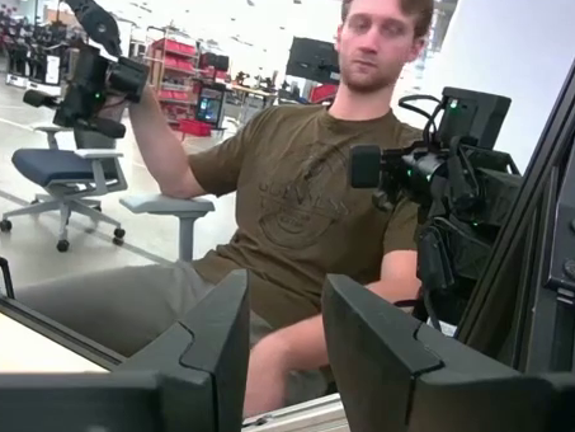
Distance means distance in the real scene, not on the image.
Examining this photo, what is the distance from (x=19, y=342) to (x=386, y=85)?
0.603 m

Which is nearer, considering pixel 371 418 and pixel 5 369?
pixel 371 418

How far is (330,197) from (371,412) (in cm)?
57.3

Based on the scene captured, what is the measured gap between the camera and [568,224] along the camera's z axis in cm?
16.9

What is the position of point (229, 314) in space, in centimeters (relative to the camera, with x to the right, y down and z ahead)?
(-1.1, 1.9, 7.9)

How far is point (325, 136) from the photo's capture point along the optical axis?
67.2 cm

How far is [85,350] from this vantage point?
355 millimetres

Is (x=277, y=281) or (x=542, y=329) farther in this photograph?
(x=277, y=281)

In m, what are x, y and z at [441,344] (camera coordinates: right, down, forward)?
(0.025, 0.021, 0.070)

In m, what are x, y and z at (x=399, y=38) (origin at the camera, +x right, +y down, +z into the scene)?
(0.168, -0.269, 0.639)

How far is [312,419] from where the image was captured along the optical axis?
282mm

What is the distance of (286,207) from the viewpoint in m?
0.670

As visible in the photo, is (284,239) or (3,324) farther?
(284,239)

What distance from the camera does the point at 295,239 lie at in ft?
2.158

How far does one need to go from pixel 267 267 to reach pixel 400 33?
414 millimetres

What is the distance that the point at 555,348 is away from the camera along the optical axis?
0.511ft

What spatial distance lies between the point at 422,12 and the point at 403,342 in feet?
2.201

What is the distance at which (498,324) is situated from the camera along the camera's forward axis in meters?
0.205

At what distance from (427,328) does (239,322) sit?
0.034m

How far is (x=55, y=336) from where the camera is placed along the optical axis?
36.1cm

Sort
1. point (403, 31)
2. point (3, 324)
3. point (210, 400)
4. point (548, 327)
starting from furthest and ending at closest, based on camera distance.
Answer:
point (403, 31), point (3, 324), point (548, 327), point (210, 400)

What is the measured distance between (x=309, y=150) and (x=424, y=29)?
0.252 meters

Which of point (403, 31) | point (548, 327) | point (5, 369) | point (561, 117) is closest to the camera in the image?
point (548, 327)
